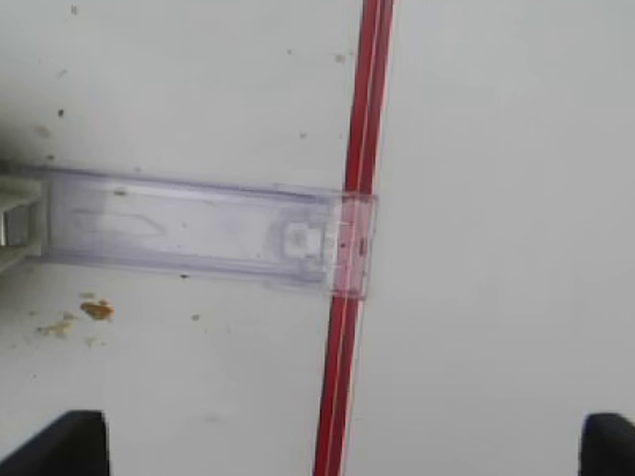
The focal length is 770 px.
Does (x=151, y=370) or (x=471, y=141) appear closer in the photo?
(x=471, y=141)

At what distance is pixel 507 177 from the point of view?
0.27 metres

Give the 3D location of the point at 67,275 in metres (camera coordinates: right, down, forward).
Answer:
(-0.090, 0.014, 0.282)

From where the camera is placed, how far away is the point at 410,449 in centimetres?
29.7

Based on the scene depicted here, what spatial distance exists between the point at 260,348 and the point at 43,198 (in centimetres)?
9.3

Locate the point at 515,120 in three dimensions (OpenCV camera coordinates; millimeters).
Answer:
(68, -40, 266)

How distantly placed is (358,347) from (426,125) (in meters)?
0.09

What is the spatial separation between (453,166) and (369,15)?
5.9cm

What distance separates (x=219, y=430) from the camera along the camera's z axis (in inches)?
11.67

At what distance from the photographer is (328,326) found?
0.28 meters

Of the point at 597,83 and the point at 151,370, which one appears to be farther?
the point at 151,370

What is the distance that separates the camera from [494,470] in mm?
298

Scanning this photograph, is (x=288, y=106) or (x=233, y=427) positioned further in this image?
(x=233, y=427)

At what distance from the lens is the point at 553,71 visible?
0.858ft

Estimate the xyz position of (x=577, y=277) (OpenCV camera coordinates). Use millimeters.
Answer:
(95, 14, 279)

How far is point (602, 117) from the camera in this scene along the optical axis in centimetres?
26.5

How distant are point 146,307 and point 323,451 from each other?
87 millimetres

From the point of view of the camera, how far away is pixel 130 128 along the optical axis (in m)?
0.27

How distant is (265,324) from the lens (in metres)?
0.28

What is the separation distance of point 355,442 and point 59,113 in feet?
0.53

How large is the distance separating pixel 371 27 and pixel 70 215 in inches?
4.85
